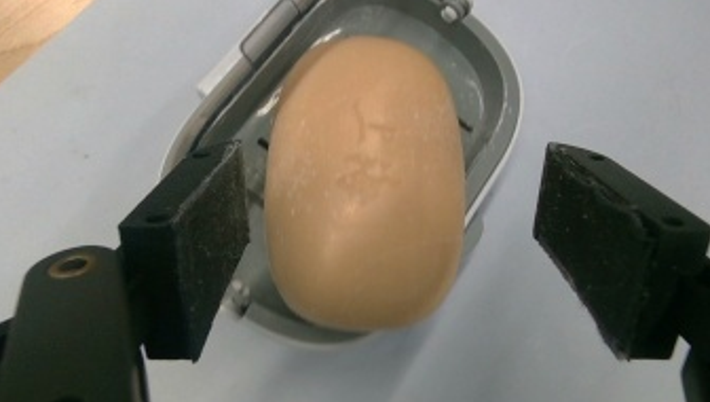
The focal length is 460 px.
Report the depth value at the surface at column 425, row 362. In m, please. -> 0.172 m
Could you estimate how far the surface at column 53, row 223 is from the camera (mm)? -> 185 mm
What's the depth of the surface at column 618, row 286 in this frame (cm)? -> 7.8 cm
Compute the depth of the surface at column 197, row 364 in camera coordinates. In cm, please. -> 17.2 cm
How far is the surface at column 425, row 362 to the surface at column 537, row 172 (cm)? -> 9.0 cm
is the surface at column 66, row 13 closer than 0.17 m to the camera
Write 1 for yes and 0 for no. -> 0
